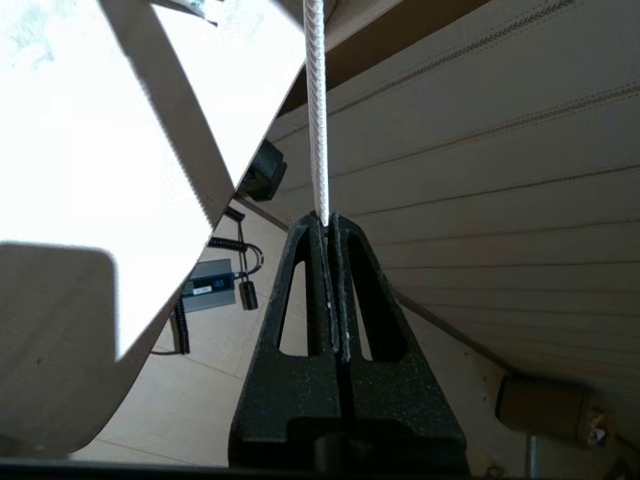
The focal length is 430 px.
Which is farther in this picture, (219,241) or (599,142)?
(219,241)

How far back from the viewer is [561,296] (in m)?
0.95

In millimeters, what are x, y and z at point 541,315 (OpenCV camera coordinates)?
(535, 183, 1080)

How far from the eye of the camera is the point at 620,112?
47.6 centimetres

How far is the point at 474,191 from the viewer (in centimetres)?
69.6

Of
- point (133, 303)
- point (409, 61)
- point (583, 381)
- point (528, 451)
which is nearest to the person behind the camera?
point (133, 303)

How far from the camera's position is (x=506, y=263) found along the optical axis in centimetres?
88.7

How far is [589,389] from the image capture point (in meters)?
1.59

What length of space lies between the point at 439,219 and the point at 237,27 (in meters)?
0.68

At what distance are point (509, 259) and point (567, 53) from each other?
0.50 metres

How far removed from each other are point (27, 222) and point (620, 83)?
20.54 inches

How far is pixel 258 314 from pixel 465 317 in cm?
63.7

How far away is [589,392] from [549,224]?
3.899 feet

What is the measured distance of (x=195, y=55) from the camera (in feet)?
0.57

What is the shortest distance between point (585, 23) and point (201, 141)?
0.40 metres

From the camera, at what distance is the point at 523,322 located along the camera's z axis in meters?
1.17

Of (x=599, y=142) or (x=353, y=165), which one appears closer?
(x=599, y=142)

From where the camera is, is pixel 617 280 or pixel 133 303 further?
pixel 617 280

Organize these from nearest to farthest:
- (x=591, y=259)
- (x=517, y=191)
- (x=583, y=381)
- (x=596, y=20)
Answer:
(x=596, y=20), (x=517, y=191), (x=591, y=259), (x=583, y=381)

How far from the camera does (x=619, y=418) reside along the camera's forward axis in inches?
72.46

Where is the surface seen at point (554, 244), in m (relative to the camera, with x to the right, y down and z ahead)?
(0.399, 0.008, 0.764)

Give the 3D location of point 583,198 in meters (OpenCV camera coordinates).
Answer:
(0.366, -0.058, 0.626)

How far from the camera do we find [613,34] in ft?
1.32
